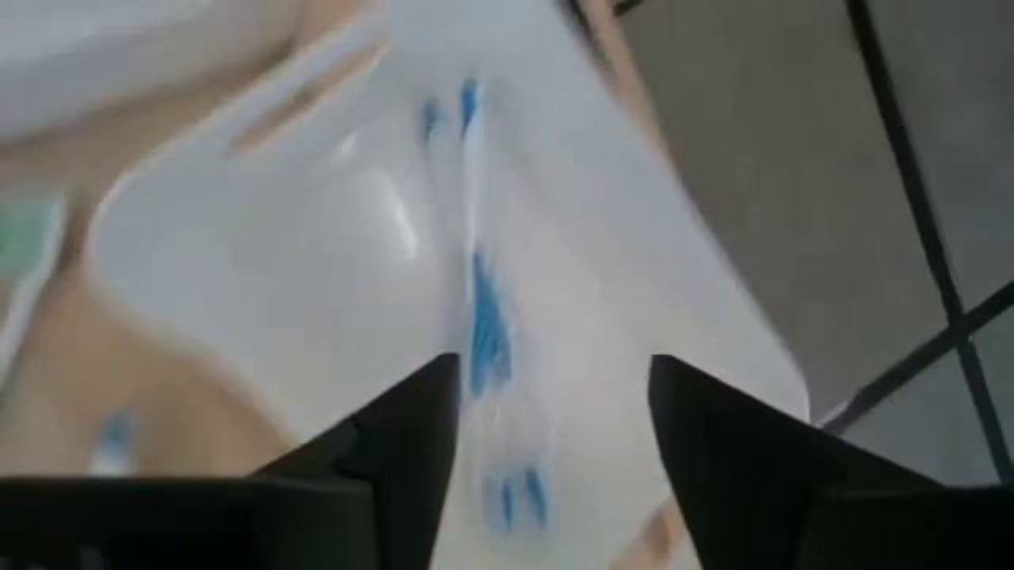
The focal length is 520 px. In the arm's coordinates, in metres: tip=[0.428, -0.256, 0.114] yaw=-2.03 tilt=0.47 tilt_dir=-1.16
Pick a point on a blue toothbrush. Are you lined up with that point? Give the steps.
Blue toothbrush: at (480, 323)
Spot straight below the gripper: (449, 330)
Gap right in the picture: about 0.013 m
Gap up in the picture: about 0.003 m
Picture right, in the arm's axes = (cos(yaw), sin(yaw)) = (cos(-2.03), sin(-2.03)) = (-0.443, -0.896)
Picture up, in the arm's axes = (-sin(yaw), cos(yaw)) = (0.896, -0.443)
Move = gap right * picture right + gap up * picture up = 0.013 * (-0.443, -0.896) + 0.003 * (0.896, -0.443) = (-0.003, -0.013) m
New position = tip + move = (0.428, -0.256) + (-0.003, -0.013) = (0.425, -0.269) m
Length of the move = sqrt((-0.003)^2 + (-0.013)^2) = 0.013 m
Lined up (within 0.02 m)? 0.013 < 0.02, so yes
